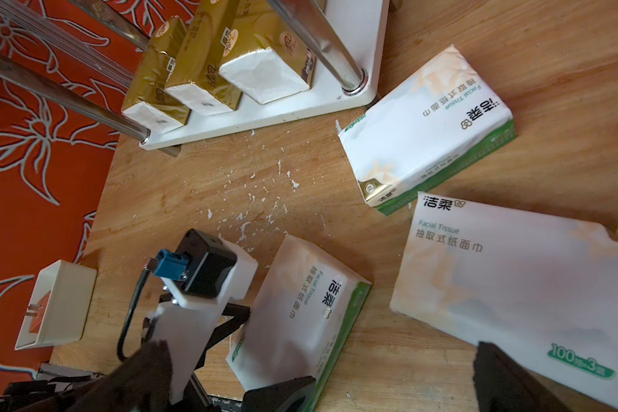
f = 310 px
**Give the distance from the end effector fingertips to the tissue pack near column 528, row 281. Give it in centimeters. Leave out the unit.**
15.7

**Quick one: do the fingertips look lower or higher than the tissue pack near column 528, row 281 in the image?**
lower

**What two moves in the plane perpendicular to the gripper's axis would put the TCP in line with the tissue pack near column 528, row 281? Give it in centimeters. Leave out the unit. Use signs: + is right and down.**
(12.4, 4.6)

